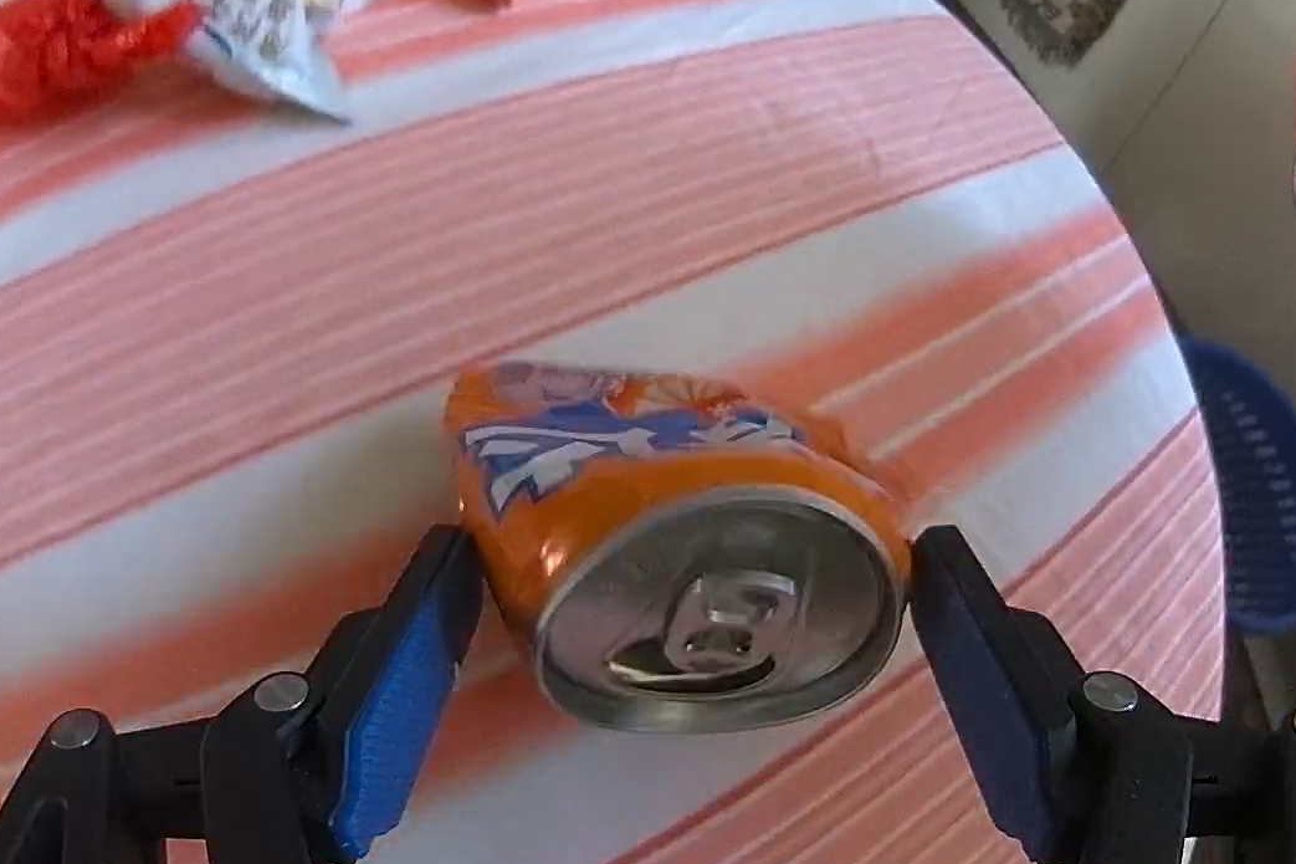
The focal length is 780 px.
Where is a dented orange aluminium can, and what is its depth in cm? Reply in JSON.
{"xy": [686, 537], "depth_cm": 9.7}
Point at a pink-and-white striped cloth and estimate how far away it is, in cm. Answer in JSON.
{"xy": [226, 313], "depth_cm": 17.8}
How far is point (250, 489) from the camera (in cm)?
15.6
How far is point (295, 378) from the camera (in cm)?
17.3
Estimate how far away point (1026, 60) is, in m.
0.989
